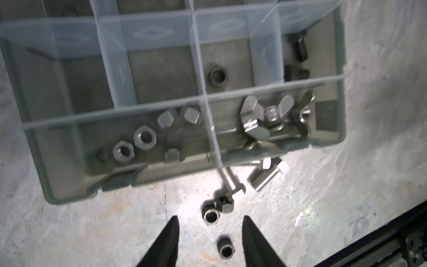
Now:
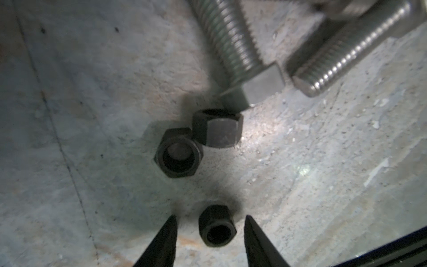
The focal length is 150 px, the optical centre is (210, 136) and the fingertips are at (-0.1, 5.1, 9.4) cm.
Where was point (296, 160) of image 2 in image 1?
[259, 214]
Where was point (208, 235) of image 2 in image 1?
[222, 252]
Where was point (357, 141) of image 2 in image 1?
[284, 204]
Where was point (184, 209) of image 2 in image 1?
[210, 240]
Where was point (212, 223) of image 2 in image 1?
[224, 245]
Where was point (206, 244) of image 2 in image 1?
[221, 257]
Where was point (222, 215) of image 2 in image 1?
[228, 242]
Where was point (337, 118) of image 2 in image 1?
[273, 196]
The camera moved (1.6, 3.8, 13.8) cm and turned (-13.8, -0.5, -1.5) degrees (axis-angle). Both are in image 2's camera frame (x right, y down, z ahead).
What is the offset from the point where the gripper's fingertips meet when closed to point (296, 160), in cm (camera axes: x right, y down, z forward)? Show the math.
Same point in image 1: (259, 214)
Lens distortion: small
With the camera's turn undone = (259, 214) rotated by (13.8, 0.5, 1.5) degrees = (255, 174)
Shift in x = 255 - 296 = -41 px
Pixels from centre = 255 - 210 = 45 px
Depth = (focal length · move right - pixels from centre · move ahead) / shift = (150 · 1.6 - 45 · 13.8) / (-41) = (240 - 621) / (-41) = -381 / (-41) = 9.3 cm
Right of the camera = (x - centre x) · depth / focal length = (296 - 210) · 9.3 / 150 = 5.3 cm
Down from the camera = (y - centre y) · depth / focal length = (160 - 136) · 9.3 / 150 = 1.5 cm
From the fingertips = (right, down, depth) - fingertips = (5.3, 1.5, 9.3) - (-0.1, 5.1, 9.4) = (5.4, -3.6, -0.1) cm
Between the fingers? no
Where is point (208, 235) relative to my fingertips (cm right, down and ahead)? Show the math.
Same point in image 1: (222, 252)
Lens distortion: small, but non-square pixels can throw off triangulation
Estimated depth ≈ 8.9 cm
Right of the camera ≈ -0.1 cm
Down from the camera ≈ 5.5 cm
From the fingertips = (right, down, depth) - fingertips = (-0.1, 5.5, 8.9) - (-0.1, 5.1, 9.4) = (0.0, 0.4, -0.5) cm
Between the fingers? yes
